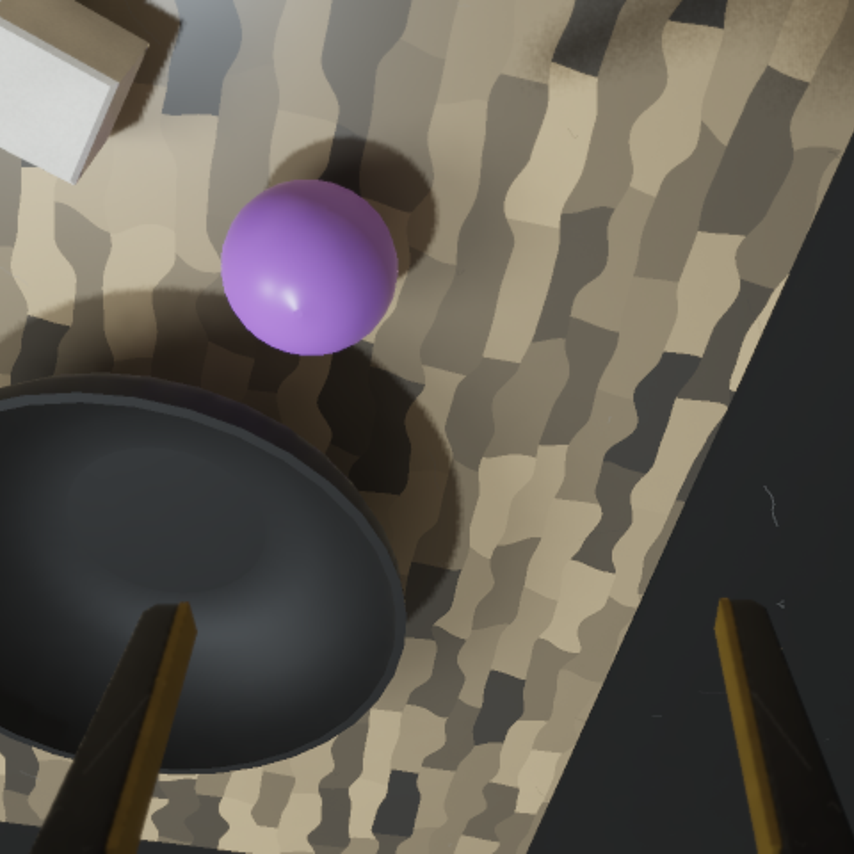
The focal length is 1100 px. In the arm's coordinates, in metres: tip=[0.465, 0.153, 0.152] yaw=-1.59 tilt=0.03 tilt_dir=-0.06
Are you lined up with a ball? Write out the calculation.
Ball: at (308, 267)
Spot straight below the gripper: (474, 159)
Offset right in the picture ≈ -0.038 m
Offset up in the picture ≈ -0.009 m
Picture right, in the arm's axes = (cos(yaw), sin(yaw)) = (cos(-1.59), sin(-1.59)) = (-0.019, -1.000)
Picture up, in the arm's axes = (-sin(yaw), cos(yaw)) = (1.000, -0.019)
Move = offset right * picture right + offset up * picture up = -0.038 * (-0.019, -1.000) + (-0.009) * (1.000, -0.019) = (-0.008, 0.038) m
New position = tip + move = (0.465, 0.153) + (-0.008, 0.038) = (0.457, 0.191) m
Length of the move = sqrt((-0.008)^2 + 0.038^2) = 0.039 m
Lined up (within 0.02 m)? 0.039 >= 0.02, so no
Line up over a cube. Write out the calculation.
Cube: at (48, 82)
Spot straight below the gripper: (474, 159)
Offset right in the picture ≈ -0.090 m
Offset up in the picture ≈ 0.030 m
Picture right, in the arm's axes = (cos(yaw), sin(yaw)) = (cos(-1.59), sin(-1.59)) = (-0.019, -1.000)
Picture up, in the arm's axes = (-sin(yaw), cos(yaw)) = (1.000, -0.019)
Move = offset right * picture right + offset up * picture up = -0.090 * (-0.019, -1.000) + 0.030 * (1.000, -0.019) = (0.032, 0.089) m
New position = tip + move = (0.465, 0.153) + (0.032, 0.089) = (0.497, 0.242) m
Length of the move = sqrt(0.032^2 + 0.089^2) = 0.095 m
Already lined up (within 0.02 m)? 0.095 >= 0.02, so no
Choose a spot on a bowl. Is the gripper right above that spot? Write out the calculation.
Bowl: at (143, 534)
Spot straight below the gripper: (474, 159)
Offset right in the picture ≈ -0.109 m
Offset up in the picture ≈ -0.124 m
Picture right, in the arm's axes = (cos(yaw), sin(yaw)) = (cos(-1.59), sin(-1.59)) = (-0.019, -1.000)
Picture up, in the arm's axes = (-sin(yaw), cos(yaw)) = (1.000, -0.019)
Move = offset right * picture right + offset up * picture up = -0.109 * (-0.019, -1.000) + (-0.124) * (1.000, -0.019) = (-0.122, 0.111) m
New position = tip + move = (0.465, 0.153) + (-0.122, 0.111) = (0.343, 0.264) m
Length of the move = sqrt((-0.122)^2 + 0.111^2) = 0.165 m
Lined up (within 0.02 m)? 0.165 >= 0.02, so no
